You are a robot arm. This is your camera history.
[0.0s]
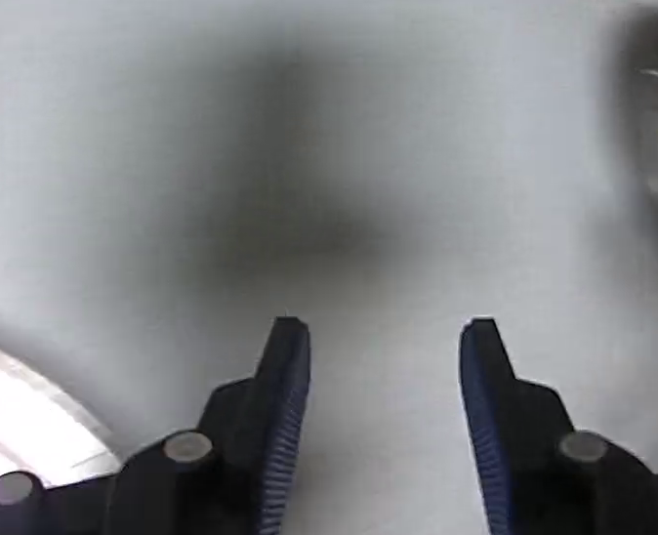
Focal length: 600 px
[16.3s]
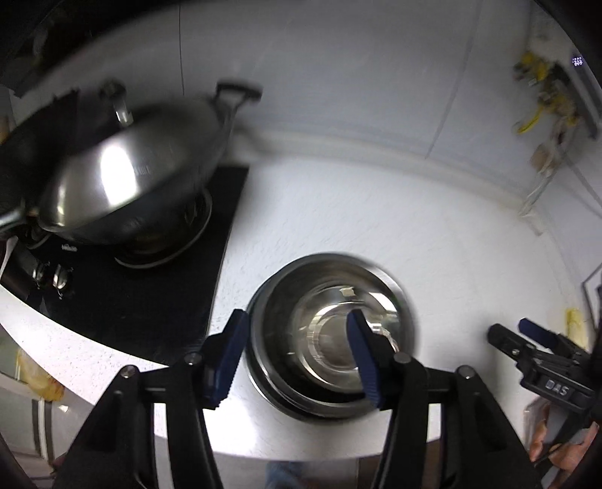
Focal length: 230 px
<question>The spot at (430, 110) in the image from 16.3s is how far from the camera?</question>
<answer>I'd estimate 35.4 cm.</answer>
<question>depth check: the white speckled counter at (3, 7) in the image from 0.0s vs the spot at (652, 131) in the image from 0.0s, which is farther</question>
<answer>It would be the spot at (652, 131) in the image from 0.0s.</answer>
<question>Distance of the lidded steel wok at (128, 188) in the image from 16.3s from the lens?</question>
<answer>It's about 14.5 cm away.</answer>
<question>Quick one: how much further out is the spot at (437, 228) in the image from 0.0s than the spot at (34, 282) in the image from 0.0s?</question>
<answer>Just about 5.8 cm.</answer>
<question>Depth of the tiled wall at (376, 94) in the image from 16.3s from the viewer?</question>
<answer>The camera is 34.9 cm from the tiled wall at (376, 94) in the image from 16.3s.</answer>
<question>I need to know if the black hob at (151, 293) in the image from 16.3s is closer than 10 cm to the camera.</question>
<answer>Nope</answer>
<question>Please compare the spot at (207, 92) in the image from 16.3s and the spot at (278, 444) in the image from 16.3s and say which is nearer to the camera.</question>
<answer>The spot at (278, 444) in the image from 16.3s.</answer>
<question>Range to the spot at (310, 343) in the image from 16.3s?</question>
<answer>Its depth is about 19.8 cm.</answer>
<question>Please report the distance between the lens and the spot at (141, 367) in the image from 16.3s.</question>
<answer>Maybe 18.5 cm.</answer>
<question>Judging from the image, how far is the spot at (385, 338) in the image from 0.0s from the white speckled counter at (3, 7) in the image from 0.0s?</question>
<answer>The distance is about 19.5 cm.</answer>
